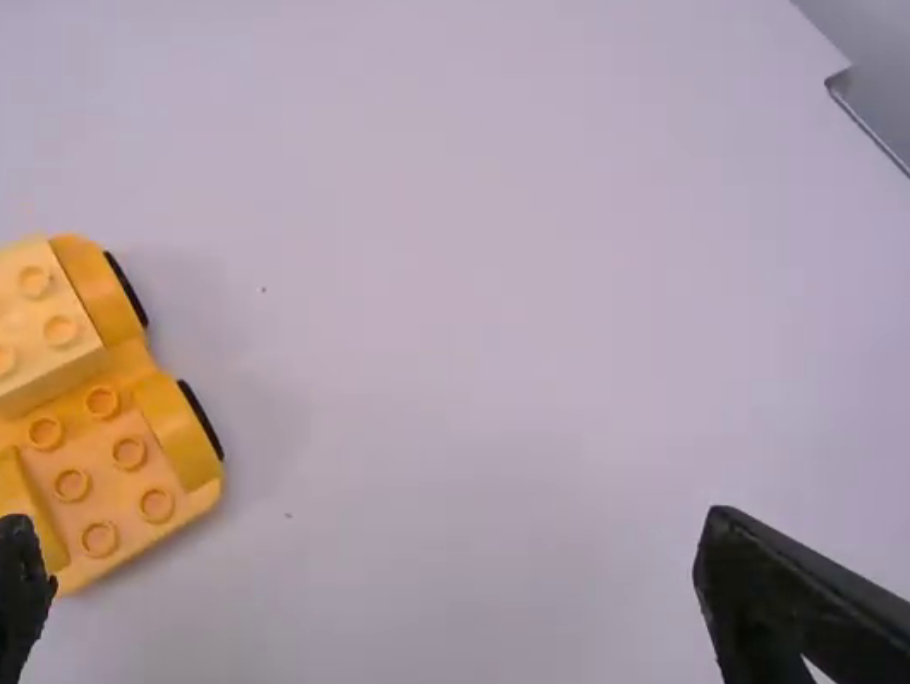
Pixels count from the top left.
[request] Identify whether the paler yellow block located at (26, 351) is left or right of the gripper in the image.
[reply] Left.
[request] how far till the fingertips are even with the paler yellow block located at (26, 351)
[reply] About 7.6 cm.
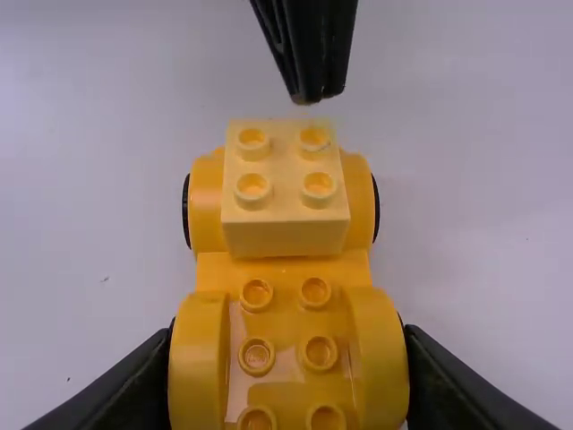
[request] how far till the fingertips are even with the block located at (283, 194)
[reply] About 1.2 cm.
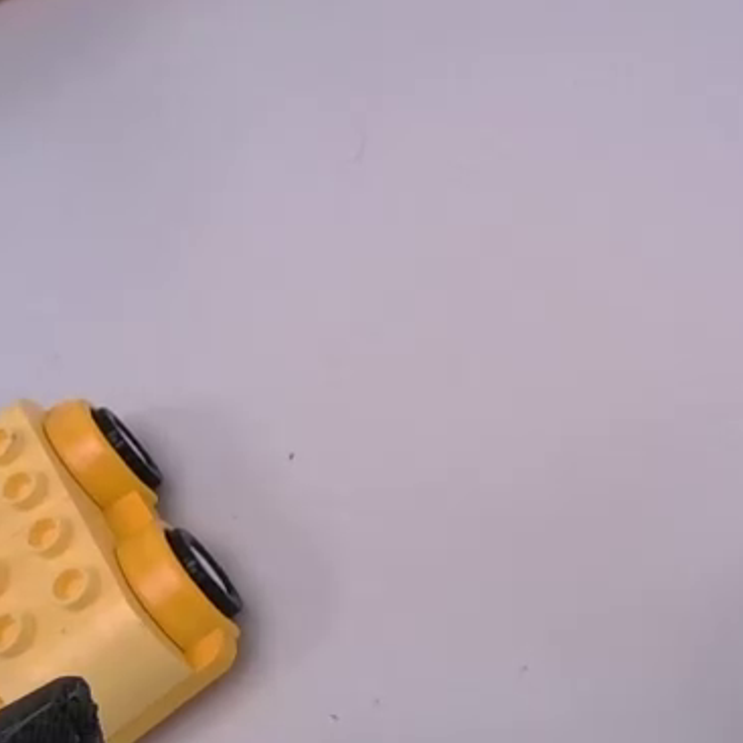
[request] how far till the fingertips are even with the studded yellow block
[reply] About 8.1 cm.
